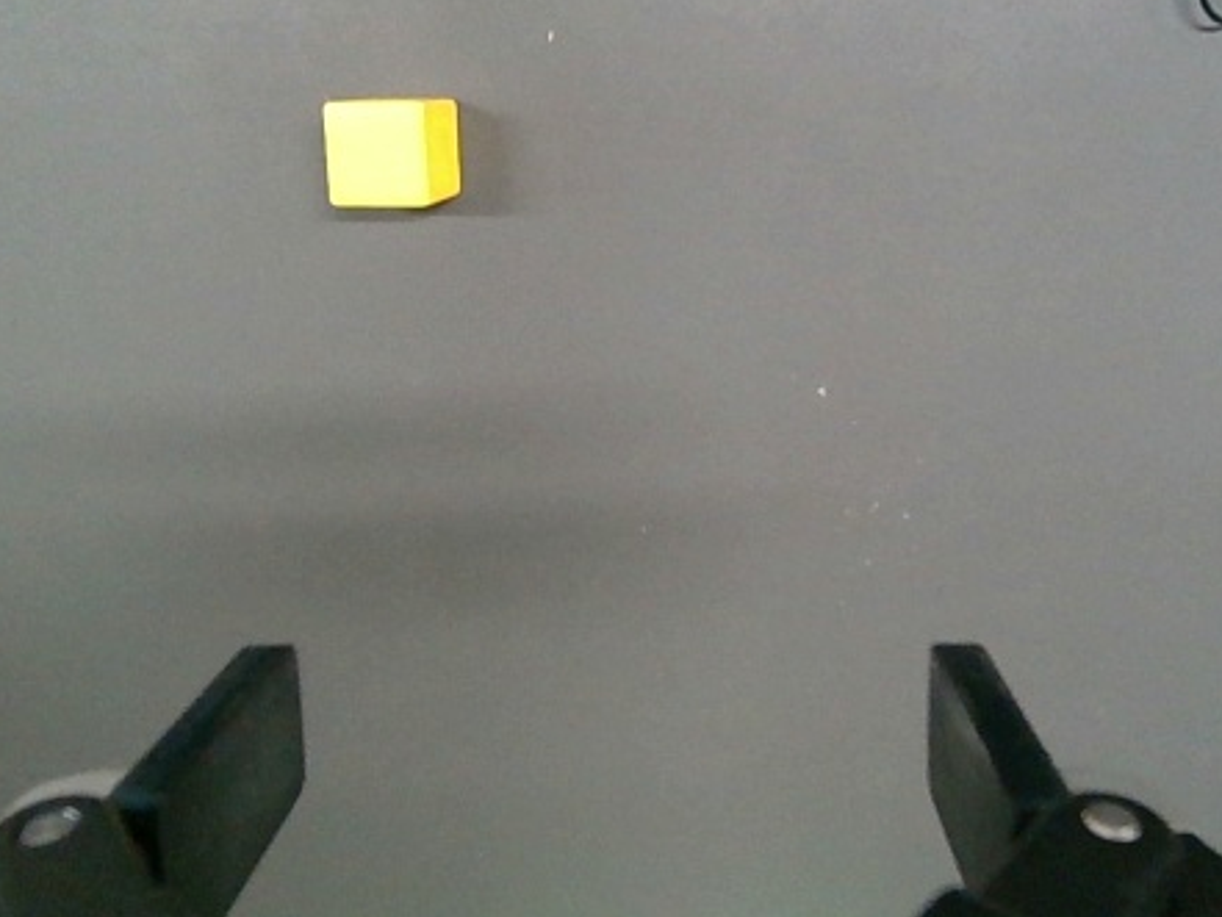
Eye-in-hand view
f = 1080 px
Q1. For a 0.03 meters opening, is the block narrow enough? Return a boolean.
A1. false

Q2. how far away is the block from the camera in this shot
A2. 0.508 meters

